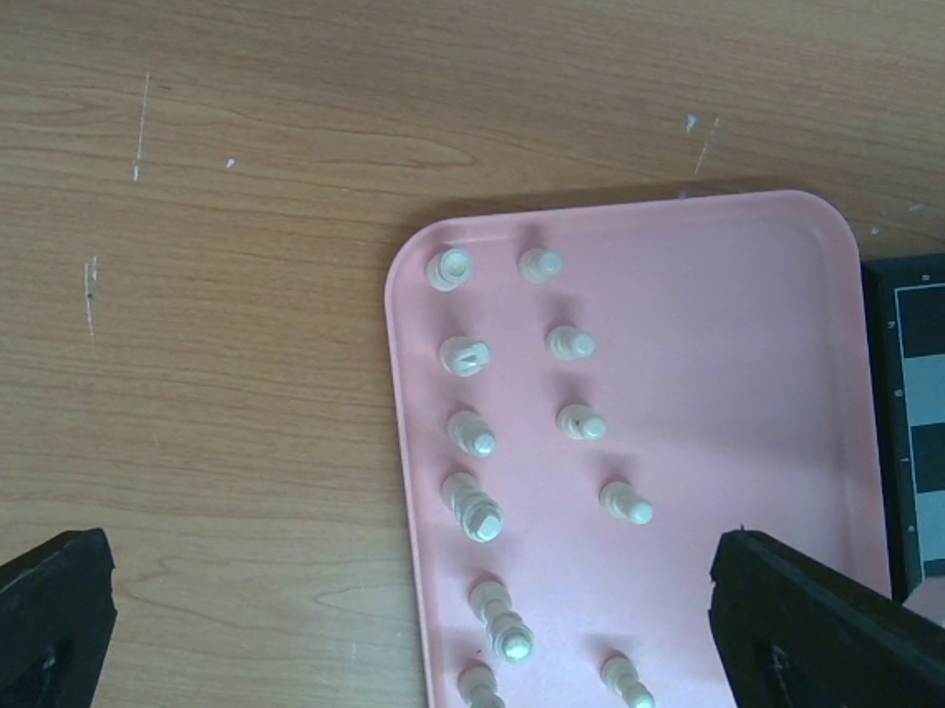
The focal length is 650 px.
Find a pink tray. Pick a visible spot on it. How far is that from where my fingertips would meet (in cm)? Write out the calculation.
Where the fingertips would meet: at (413, 570), depth ~ 9.5 cm
Pink tray: at (718, 304), depth ~ 30.2 cm
Forward = object depth - fingertip depth = 30.2 - 9.5 = 20.7 cm
Right of the fingertips ~ 14.5 cm
Down from the fingertips ~ -5.0 cm
Straight-line distance = sqrt(forward**2 + right**2 + down**2) = sqrt(20.7**2 + 14.5**2 + (-5.0)**2) = 25.8 cm
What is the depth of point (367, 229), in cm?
28.8
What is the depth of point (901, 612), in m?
0.066
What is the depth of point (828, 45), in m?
0.309
